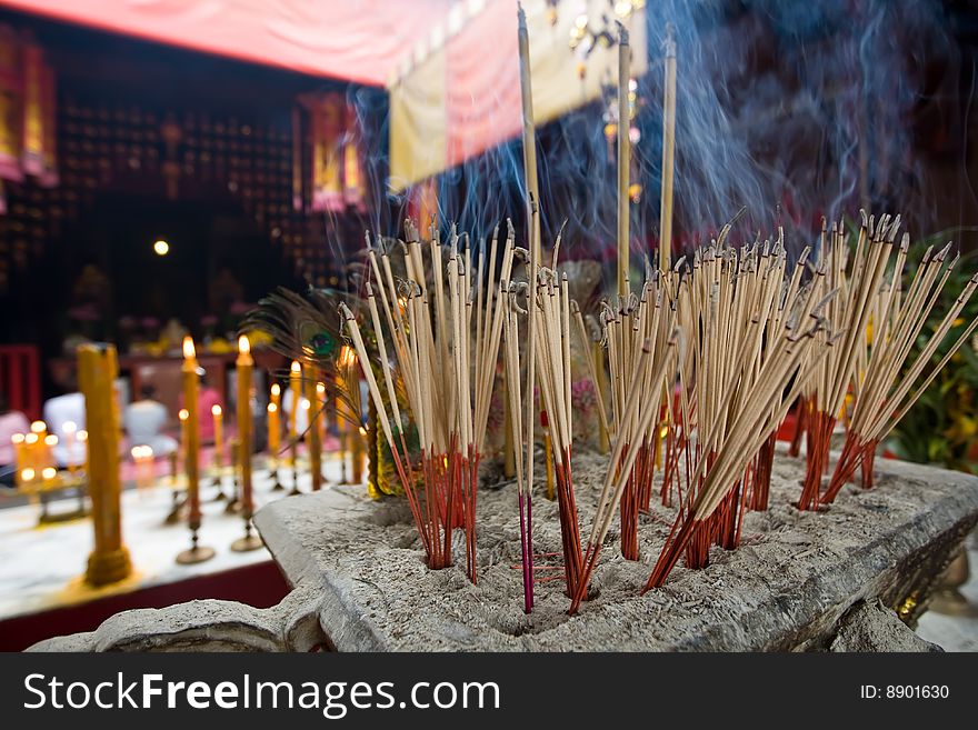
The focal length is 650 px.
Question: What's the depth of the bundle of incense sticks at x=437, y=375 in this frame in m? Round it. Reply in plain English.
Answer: Relative to the camera, the bundle of incense sticks at x=437, y=375 sits at a depth of 0.58 m.

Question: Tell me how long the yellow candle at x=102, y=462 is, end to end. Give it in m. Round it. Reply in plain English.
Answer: Tip to tip, the yellow candle at x=102, y=462 measures about 0.29 m.

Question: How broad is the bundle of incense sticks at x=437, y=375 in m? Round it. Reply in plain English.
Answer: The bundle of incense sticks at x=437, y=375 is approximately 0.11 m in width.

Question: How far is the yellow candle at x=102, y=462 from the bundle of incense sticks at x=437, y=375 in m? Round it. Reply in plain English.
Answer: The yellow candle at x=102, y=462 and the bundle of incense sticks at x=437, y=375 are 0.50 m apart.

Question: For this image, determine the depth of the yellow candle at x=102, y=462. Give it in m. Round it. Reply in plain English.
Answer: The camera is separated from the yellow candle at x=102, y=462 by 0.81 m.

